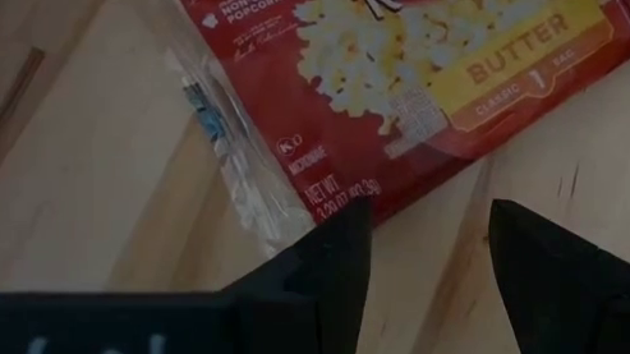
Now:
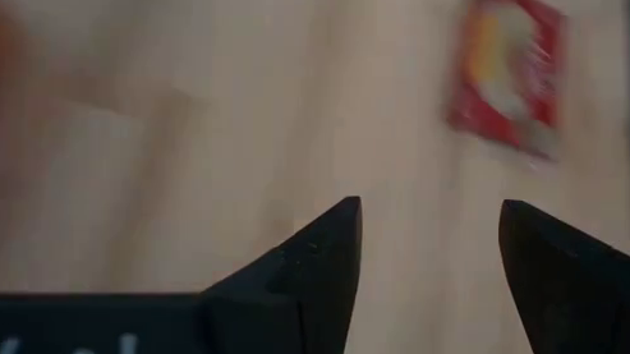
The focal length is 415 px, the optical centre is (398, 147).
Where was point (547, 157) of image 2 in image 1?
out of view
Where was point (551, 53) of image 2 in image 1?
out of view
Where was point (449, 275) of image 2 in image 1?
out of view
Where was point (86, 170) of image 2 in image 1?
[150, 64]
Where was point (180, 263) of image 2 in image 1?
hidden
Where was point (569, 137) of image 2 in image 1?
out of view
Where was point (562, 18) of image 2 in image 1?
out of view
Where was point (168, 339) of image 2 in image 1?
on the gripper
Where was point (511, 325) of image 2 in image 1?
out of view
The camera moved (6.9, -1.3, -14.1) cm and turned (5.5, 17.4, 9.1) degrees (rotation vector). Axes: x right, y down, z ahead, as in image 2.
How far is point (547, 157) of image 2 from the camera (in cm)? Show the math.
In image 1: out of view, so can't triangulate
Depth by eye: about 35.7 cm
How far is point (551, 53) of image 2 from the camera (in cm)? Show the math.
In image 1: out of view, so can't triangulate
Depth by eye: about 39.0 cm
